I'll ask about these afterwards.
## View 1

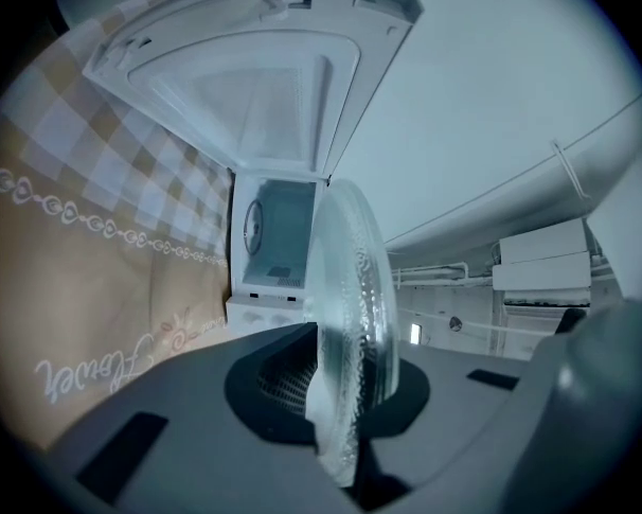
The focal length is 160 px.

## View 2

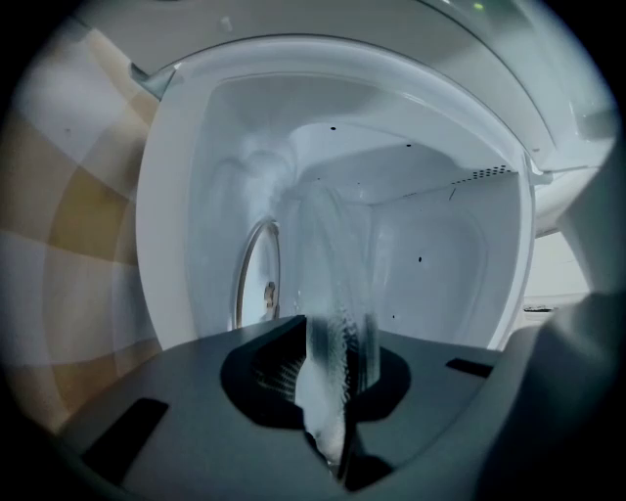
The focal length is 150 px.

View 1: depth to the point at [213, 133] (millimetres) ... 160
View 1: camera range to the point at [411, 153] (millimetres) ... 600
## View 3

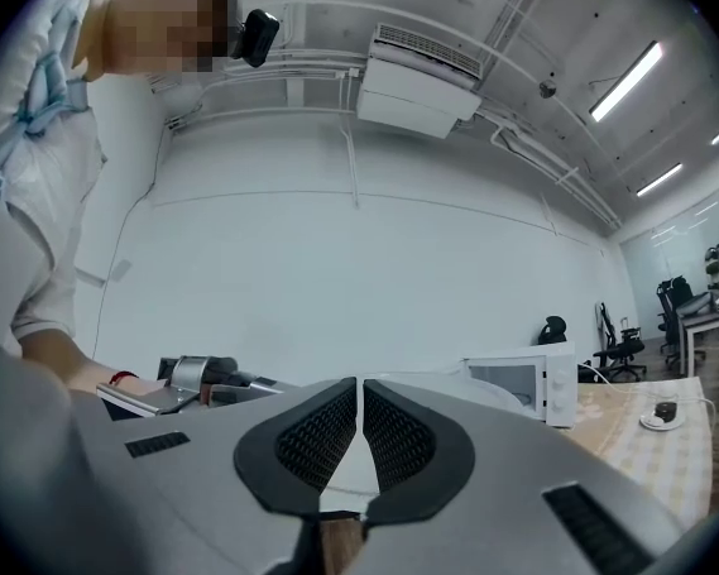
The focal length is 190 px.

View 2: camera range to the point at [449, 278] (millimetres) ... 123
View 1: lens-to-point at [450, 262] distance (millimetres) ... 2296
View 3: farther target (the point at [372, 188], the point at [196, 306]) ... point at [372, 188]
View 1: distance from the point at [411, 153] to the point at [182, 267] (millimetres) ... 909
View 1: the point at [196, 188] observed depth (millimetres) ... 230
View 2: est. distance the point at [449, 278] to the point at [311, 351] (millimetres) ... 156
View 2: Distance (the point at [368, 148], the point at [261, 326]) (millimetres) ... 159
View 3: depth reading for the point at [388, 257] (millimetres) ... 1187
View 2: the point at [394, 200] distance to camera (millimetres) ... 209
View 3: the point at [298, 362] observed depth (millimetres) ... 955
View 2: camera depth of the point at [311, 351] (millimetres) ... 97
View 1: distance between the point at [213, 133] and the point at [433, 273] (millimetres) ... 2575
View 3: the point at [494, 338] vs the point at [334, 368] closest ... point at [334, 368]
